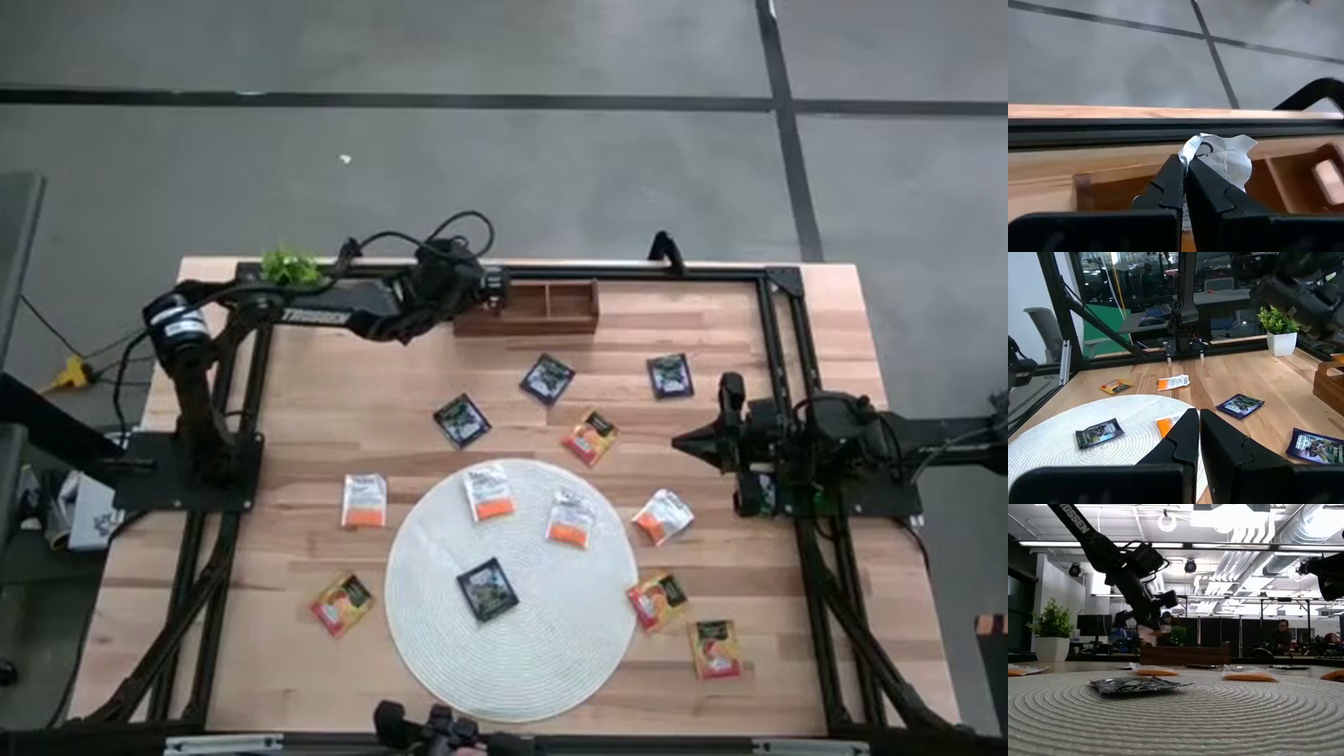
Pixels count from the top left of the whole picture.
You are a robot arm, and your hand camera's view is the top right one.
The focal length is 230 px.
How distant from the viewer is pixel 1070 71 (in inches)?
47.26

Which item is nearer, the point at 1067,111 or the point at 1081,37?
the point at 1067,111

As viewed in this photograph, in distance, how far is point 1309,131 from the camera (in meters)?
0.312

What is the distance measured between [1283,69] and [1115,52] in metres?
1.502

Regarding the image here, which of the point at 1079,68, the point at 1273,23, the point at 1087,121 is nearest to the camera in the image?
the point at 1087,121

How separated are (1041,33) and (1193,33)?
3.577 feet

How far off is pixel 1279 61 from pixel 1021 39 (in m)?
2.018

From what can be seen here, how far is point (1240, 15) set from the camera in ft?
7.599

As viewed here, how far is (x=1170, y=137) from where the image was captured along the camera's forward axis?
0.721 feet

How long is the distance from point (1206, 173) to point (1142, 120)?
0.454 feet

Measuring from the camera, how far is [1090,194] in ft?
0.388

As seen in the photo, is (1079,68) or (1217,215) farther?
(1079,68)

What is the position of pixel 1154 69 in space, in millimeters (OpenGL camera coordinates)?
(-137, 359, -1444)

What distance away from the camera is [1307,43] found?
8.423 feet

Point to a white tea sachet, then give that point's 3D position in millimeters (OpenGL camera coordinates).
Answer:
(1222, 157), at (22, -15, -111)

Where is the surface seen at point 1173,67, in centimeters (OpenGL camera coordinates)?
(-1.8, 39.1, -152.3)

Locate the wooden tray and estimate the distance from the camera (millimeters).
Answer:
(1291,174), 259 millimeters

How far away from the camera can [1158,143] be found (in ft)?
0.723

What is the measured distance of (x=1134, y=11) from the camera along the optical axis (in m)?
1.676
